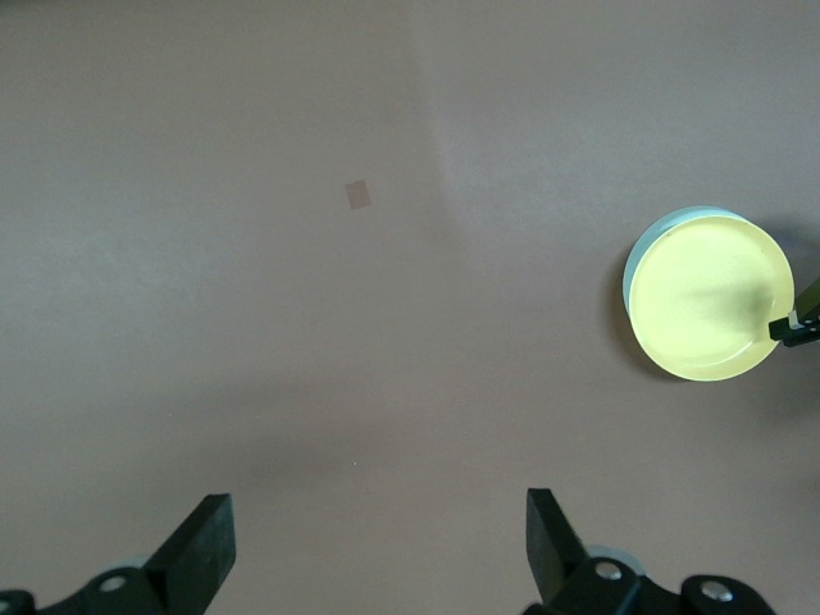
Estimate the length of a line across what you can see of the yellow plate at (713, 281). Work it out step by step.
Real span ≈ 18.8 cm
Edges: (711, 217), (711, 379)
Span in the image = 379 - 217 = 162 px
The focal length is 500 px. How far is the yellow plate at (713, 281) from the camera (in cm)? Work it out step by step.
Distance = focal length × real span / span in the image = 500 × 18.8 / 162 = 58.0 cm
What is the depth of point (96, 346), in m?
0.582
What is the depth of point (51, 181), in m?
0.563
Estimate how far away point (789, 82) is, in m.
0.556
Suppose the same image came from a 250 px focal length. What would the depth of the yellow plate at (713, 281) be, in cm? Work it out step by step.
Distance = focal length × real span / span in the image = 250 × 18.8 / 162 = 29.0 cm
